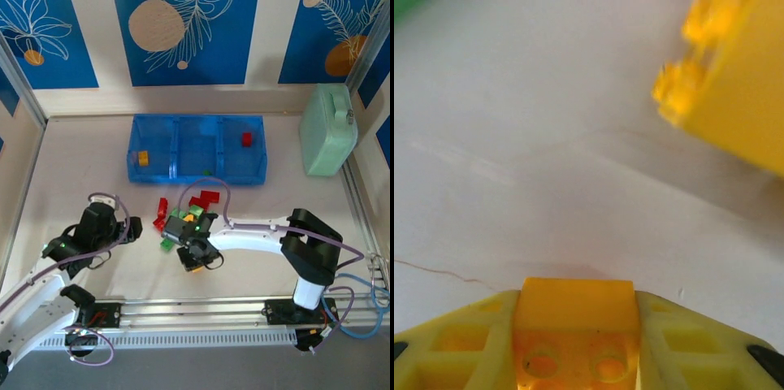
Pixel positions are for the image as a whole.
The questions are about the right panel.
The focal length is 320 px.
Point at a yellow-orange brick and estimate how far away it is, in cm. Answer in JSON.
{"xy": [574, 313], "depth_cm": 8.0}
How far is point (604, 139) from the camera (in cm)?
9.6
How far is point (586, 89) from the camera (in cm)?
9.1
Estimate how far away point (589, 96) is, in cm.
9.2
